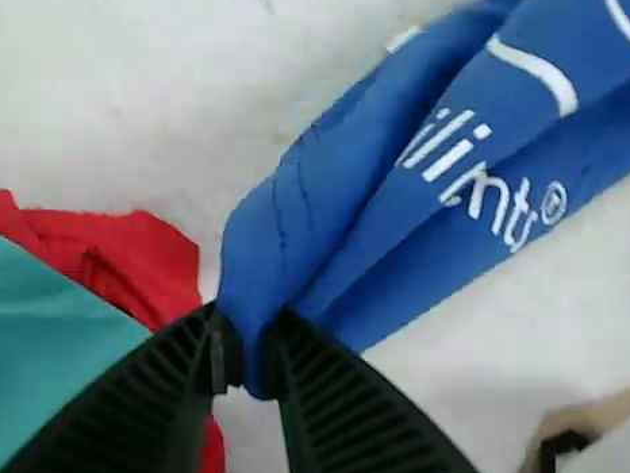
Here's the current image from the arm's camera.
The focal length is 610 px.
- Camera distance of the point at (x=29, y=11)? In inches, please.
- About 10.1 inches.
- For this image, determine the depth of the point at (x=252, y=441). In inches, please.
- 11.7 inches from the camera.
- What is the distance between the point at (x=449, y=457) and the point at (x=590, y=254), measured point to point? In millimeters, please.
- 188 millimeters or so.
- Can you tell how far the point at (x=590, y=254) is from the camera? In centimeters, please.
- Close to 25.0 centimeters.
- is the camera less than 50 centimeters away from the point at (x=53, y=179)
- yes
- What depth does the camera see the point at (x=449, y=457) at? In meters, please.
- The depth is 0.088 meters.
